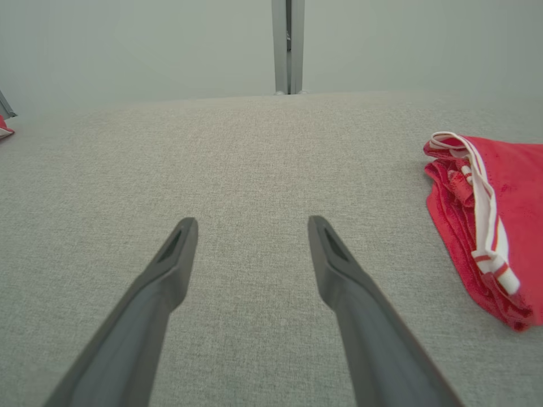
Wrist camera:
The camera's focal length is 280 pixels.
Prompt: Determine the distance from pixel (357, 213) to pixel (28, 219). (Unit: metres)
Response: Approximately 0.326 m.

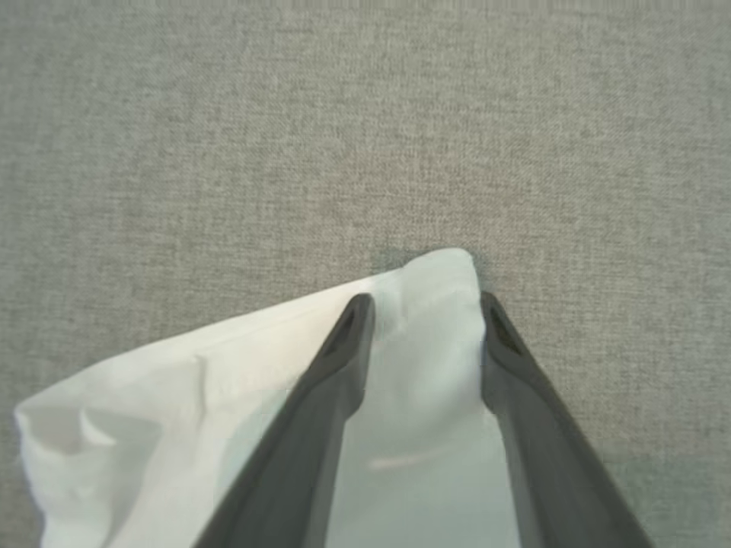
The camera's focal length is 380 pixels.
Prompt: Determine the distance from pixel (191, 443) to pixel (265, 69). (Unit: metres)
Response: Approximately 0.111 m.

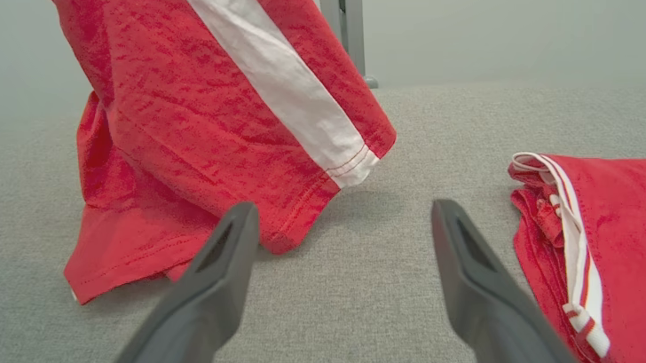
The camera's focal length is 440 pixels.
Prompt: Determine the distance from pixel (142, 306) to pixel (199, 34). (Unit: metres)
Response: Approximately 0.176 m.

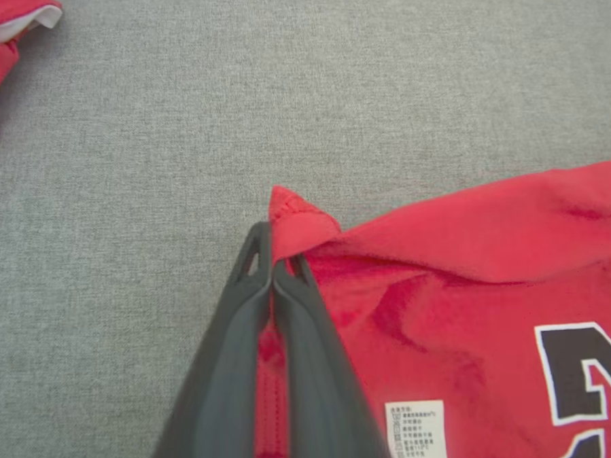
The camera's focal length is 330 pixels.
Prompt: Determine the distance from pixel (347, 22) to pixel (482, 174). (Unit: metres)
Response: Approximately 0.123 m.

